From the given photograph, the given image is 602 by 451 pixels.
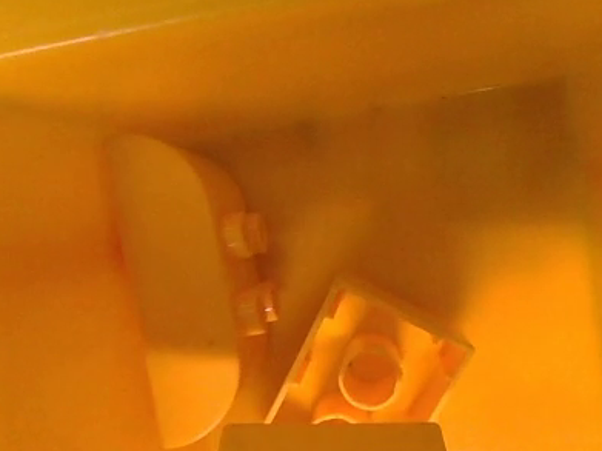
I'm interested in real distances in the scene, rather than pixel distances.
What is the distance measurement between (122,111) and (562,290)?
0.103 meters

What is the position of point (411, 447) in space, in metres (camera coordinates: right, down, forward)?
(0.016, 0.031, 0.082)

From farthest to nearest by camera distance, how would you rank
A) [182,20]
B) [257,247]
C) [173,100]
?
[257,247] → [173,100] → [182,20]

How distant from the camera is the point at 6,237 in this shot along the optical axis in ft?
0.301

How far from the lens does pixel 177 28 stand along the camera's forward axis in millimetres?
79

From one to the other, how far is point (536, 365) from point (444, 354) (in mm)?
29

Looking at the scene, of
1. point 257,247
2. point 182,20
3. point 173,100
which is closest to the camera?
point 182,20

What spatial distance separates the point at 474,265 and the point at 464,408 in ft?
0.115

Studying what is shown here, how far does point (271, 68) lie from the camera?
100mm

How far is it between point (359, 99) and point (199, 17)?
0.191 ft

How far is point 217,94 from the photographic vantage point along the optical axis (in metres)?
0.110

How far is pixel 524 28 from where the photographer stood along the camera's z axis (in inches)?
3.89

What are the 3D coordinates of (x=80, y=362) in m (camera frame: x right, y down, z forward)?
(-0.038, 0.024, 0.103)

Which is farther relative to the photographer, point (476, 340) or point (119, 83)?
point (476, 340)

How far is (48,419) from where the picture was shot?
94 mm

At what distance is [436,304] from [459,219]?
21 millimetres

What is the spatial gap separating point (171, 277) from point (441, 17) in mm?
67

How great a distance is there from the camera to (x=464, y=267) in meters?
0.141

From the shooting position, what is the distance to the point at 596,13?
96mm

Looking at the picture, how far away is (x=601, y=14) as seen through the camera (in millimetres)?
98

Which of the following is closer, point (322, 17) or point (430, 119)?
point (322, 17)

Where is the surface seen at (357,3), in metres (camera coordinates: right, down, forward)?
(0.007, -0.028, 0.078)

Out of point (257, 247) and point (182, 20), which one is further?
point (257, 247)
